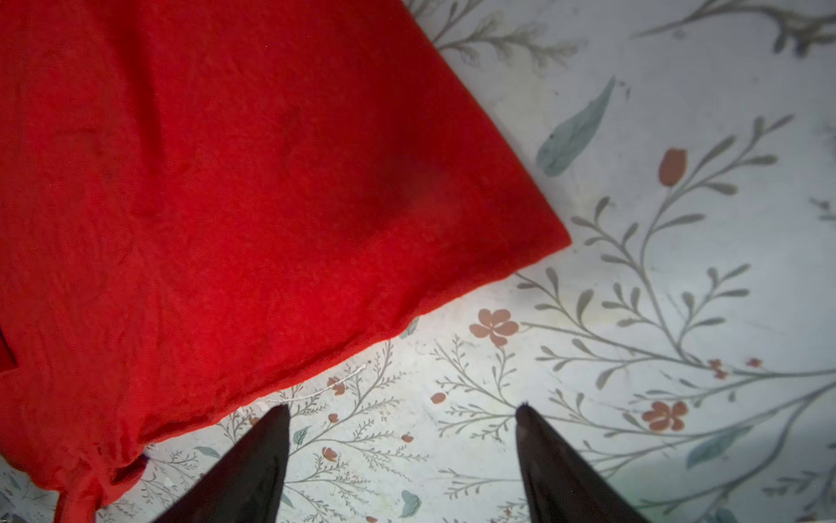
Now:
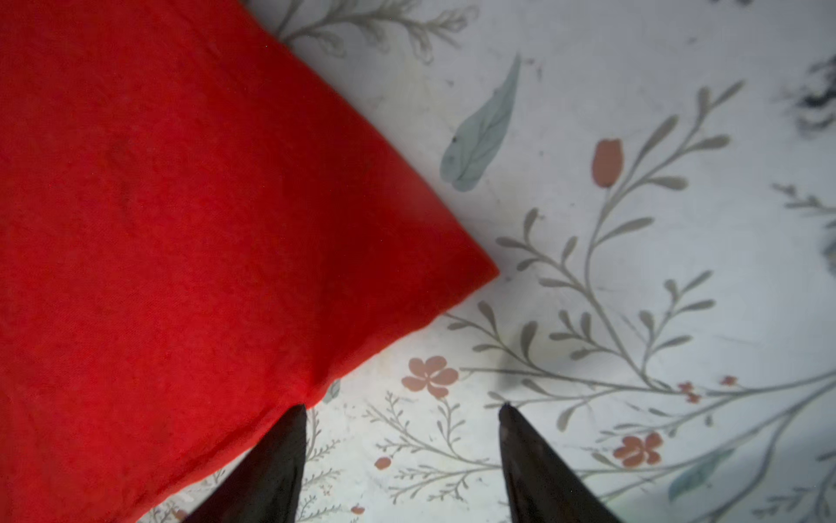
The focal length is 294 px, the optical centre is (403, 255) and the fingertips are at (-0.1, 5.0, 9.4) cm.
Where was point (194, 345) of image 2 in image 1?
[307, 275]
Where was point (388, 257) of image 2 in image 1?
[481, 222]
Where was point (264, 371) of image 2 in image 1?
[359, 304]
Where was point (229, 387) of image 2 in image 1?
[327, 314]
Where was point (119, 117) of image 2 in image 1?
[298, 93]
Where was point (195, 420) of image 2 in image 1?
[292, 338]
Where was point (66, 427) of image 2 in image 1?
[189, 329]
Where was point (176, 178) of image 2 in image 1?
[330, 143]
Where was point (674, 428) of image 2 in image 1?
[700, 399]
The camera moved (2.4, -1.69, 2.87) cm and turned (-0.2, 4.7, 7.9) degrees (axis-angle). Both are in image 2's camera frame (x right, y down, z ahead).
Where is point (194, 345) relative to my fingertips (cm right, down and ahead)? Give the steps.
Match in image 1: (307, 275)
Lens distortion: small
With the camera's turn undone = (307, 275) rotated by (0.2, -4.7, -7.9) degrees = (283, 290)
Parallax in x = 283 - 194 = 89 px
Pixels from centre = 283 - 403 = -120 px
Depth = (focal length * move right - pixels from centre * move ahead) / parallax = (294 * 2.4 - (-120) * 2.87) / 89 = (705.6 - (-344.4)) / 89 = 1050 / 89 = 11.8 cm
Right of the camera: about -8.4 cm
Down from the camera: about 3.4 cm
From the fingertips = (right, down, depth) - fingertips = (-8.4, 3.4, 11.8) - (-0.1, 5.0, 9.4) = (-8.3, -1.6, 2.4) cm
Between the fingers? no
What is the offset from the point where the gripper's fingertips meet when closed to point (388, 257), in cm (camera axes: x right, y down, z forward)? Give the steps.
Match in image 1: (481, 222)
Lens distortion: small
With the camera's turn undone = (481, 222) rotated by (0.2, -4.7, -7.9) degrees = (451, 213)
Parallax in x = 451 - 388 = 63 px
Pixels from centre = 451 - 403 = 48 px
Depth = (focal length * move right - pixels from centre * move ahead) / parallax = (294 * 2.4 - 48 * 2.87) / 63 = (705.6 - 137.76) / 63 = 567.84 / 63 = 9.0 cm
Right of the camera = (x - centre x) * depth / focal length = (388 - 403) * 9.0 / 294 = -0.5 cm
Down from the camera = (y - centre y) * depth / focal length = (257 - 255) * 9.0 / 294 = 0.1 cm
From the fingertips = (right, down, depth) - fingertips = (-0.5, 0.1, 9.0) - (-0.1, 5.0, 9.4) = (-0.4, -4.9, -0.4) cm
Between the fingers? no
